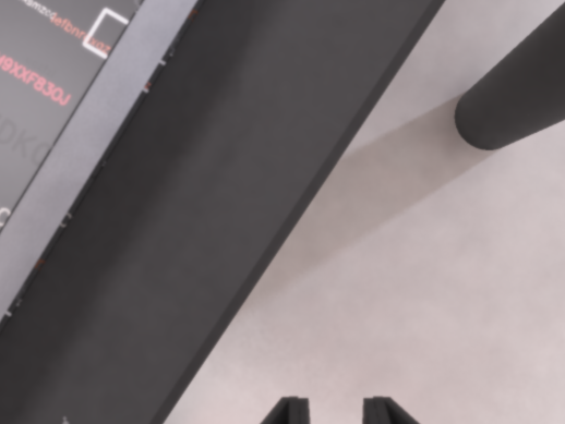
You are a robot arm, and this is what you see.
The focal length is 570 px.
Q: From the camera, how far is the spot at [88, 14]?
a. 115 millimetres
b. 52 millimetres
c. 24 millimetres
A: a. 115 millimetres
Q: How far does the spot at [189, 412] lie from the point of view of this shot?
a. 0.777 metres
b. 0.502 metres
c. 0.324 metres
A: a. 0.777 metres
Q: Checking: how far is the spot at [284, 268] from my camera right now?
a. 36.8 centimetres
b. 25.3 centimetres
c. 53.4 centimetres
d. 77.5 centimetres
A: d. 77.5 centimetres
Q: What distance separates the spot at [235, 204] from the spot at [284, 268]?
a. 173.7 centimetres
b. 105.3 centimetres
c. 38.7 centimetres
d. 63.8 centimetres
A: d. 63.8 centimetres
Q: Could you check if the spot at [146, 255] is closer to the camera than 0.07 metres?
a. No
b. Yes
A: a. No
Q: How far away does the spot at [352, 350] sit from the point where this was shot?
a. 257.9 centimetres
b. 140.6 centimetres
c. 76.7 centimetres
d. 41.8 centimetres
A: c. 76.7 centimetres
